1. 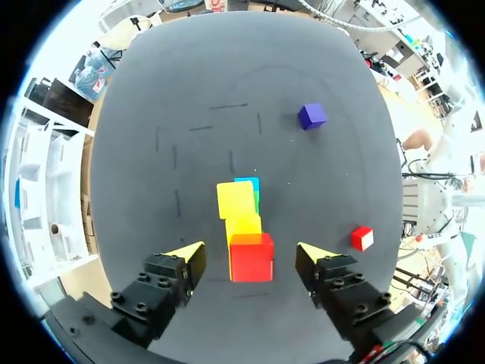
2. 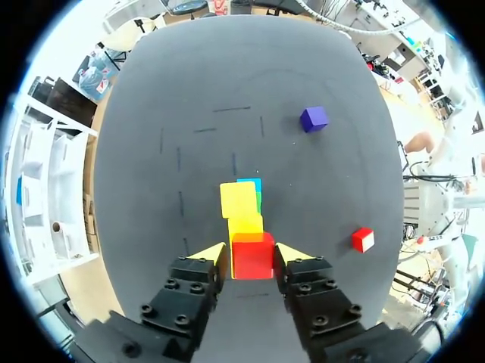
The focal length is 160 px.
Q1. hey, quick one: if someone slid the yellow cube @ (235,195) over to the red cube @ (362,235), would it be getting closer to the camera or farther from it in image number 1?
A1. farther

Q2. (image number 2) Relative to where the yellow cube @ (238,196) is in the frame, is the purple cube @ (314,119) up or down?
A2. up

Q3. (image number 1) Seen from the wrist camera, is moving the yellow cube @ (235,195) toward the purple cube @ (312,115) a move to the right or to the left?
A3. right

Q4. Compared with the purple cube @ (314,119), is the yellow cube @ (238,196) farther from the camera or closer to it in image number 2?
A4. closer

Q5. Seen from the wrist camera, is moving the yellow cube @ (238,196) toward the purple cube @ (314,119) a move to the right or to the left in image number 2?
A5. right

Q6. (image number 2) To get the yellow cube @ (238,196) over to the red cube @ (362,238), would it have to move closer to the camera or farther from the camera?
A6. farther

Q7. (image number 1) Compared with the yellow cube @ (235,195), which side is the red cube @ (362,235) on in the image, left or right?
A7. right

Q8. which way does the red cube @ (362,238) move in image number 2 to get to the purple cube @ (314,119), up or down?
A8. up

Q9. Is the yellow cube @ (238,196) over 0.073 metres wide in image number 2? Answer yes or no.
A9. no

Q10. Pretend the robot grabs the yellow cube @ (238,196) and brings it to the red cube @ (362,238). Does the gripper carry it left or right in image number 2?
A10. right

